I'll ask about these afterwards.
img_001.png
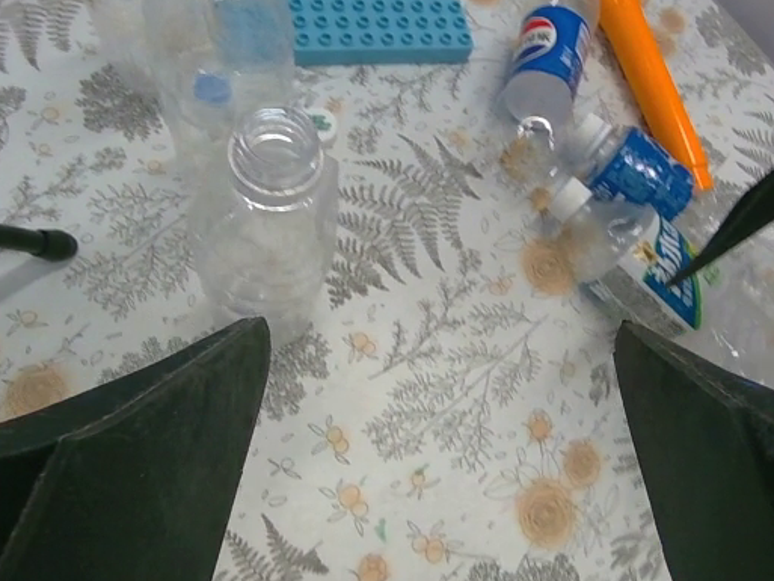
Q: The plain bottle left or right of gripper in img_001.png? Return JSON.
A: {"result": "left"}
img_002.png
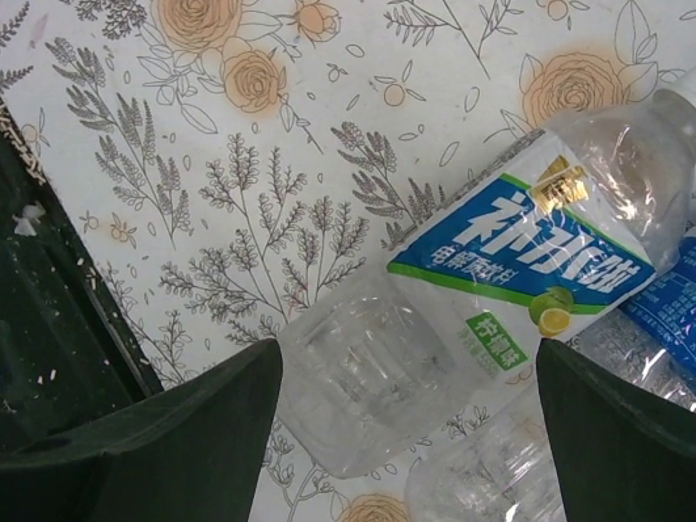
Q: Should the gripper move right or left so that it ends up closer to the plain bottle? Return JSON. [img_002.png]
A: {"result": "right"}
